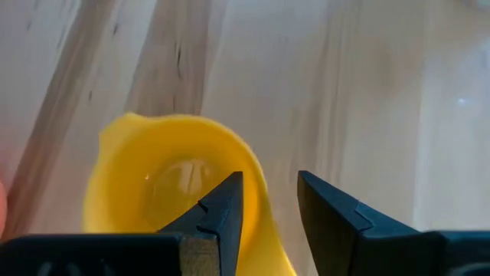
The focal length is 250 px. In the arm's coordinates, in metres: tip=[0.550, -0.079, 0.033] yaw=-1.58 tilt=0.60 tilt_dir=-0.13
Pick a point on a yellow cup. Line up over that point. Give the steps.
Yellow cup: pixel (172, 184)
Going straight down, the gripper lands at: (264, 185)
Error right in the image ~ -0.050 m
Error up in the image ~ 0.000 m
Image right, in the arm's axes = (cos(yaw), sin(yaw)) = (cos(-1.58), sin(-1.58)) = (-0.009, -1.000)
Image up, in the arm's axes = (-sin(yaw), cos(yaw)) = (1.000, -0.009)
Move = error right * image right + error up * image up = -0.050 * (-0.009, -1.000) + 0.000 * (1.000, -0.009) = (0.000, 0.050) m
Target = tip + move = (0.550, -0.079) + (0.000, 0.050) = (0.550, -0.029) m
Length of the move = sqrt(0.000**2 + 0.050**2) = 0.050 m
Already lined up (within 0.02 m)? 0.050 >= 0.02, so no
